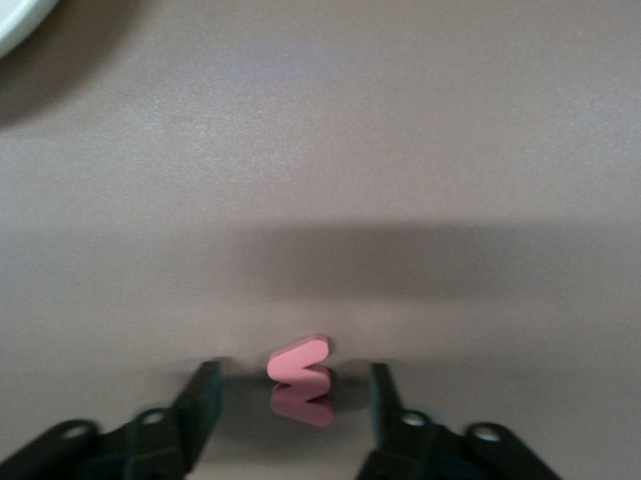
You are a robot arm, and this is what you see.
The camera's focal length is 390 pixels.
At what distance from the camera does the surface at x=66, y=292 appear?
The surface at x=66, y=292 appears at a camera distance of 155 millimeters.

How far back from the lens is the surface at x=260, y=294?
The distance between the lens and the surface at x=260, y=294 is 155 millimeters.

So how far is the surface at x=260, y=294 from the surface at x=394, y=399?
Taking depth into account, the surface at x=260, y=294 and the surface at x=394, y=399 are 64 millimeters apart.

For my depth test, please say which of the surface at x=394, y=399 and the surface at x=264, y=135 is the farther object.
Checking the surface at x=394, y=399 against the surface at x=264, y=135, the farther from the camera turns out to be the surface at x=264, y=135.

